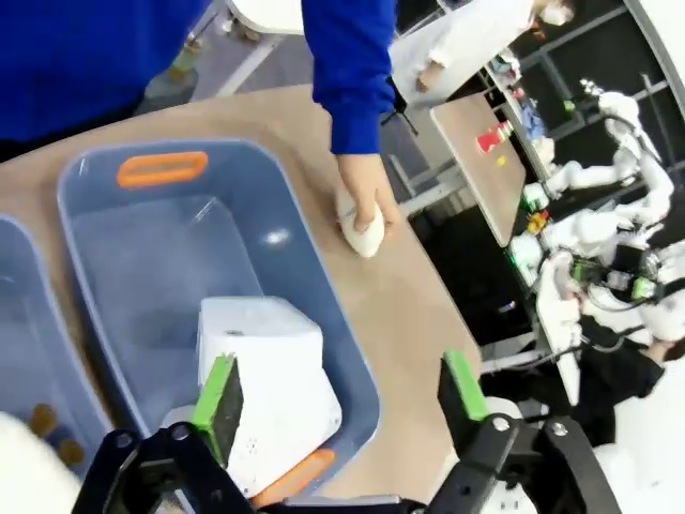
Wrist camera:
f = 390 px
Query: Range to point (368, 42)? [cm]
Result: 38.2
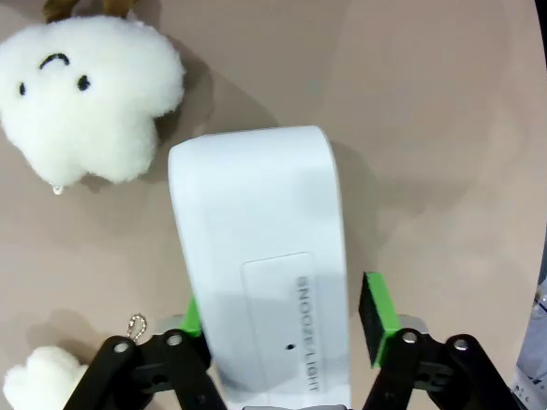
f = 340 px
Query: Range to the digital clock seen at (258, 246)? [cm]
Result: 9.9
